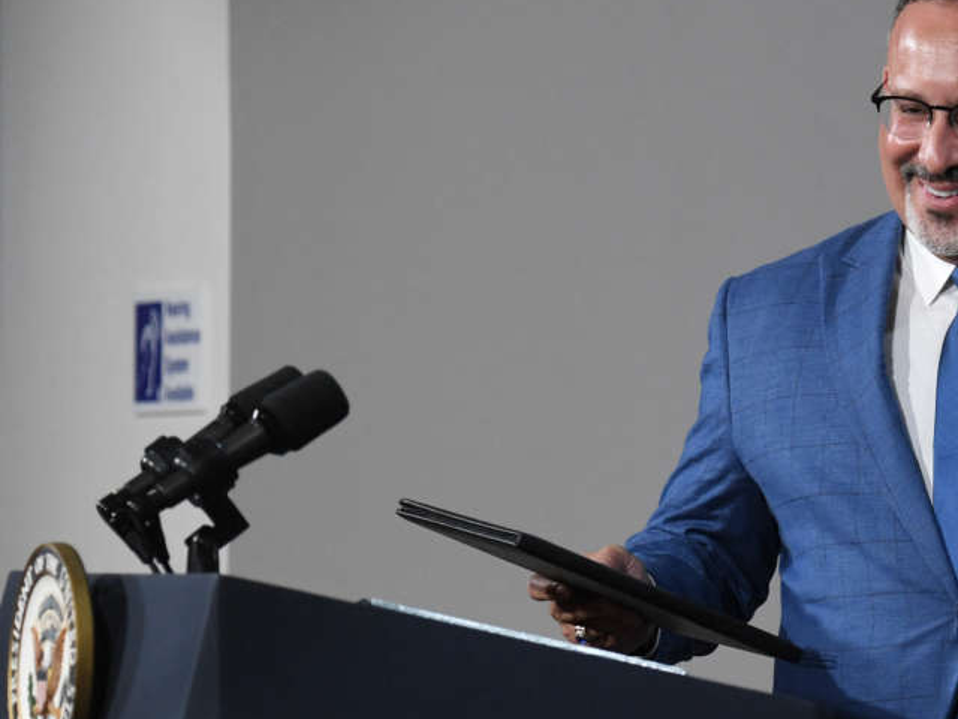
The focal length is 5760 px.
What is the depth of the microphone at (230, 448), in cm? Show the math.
Edge pixels: (122, 497), (336, 379)
Actual size across the view ≈ 16.8 cm
Size in pixels = √((336 - 122)² + (497 - 379)²) = 244 px
Distance from the camera = focal length · actual size / size in pixels = 5760 · 16.8 / 244 = 396.6 cm
